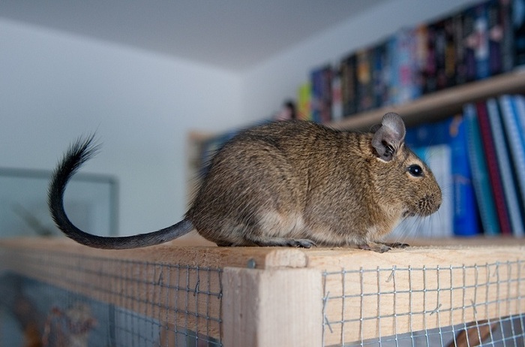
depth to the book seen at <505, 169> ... 1.50 metres.
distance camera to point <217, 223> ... 0.88 metres.
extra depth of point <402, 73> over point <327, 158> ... 0.93 metres.
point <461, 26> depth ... 1.68 metres.
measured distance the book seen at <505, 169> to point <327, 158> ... 0.71 metres.
